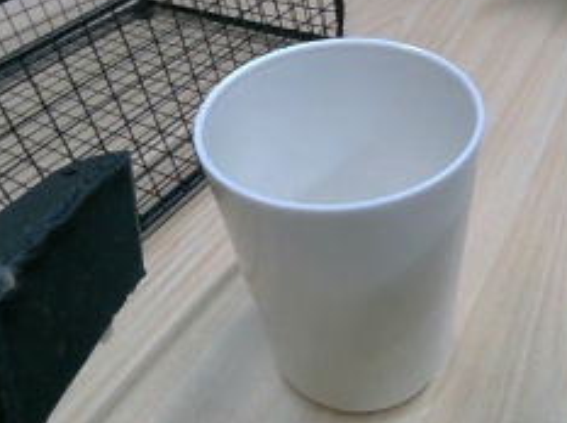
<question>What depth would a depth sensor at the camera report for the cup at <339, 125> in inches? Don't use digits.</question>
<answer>Seven inches</answer>
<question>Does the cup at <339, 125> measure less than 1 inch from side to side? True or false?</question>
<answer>False</answer>
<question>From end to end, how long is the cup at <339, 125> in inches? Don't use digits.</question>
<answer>Four inches</answer>
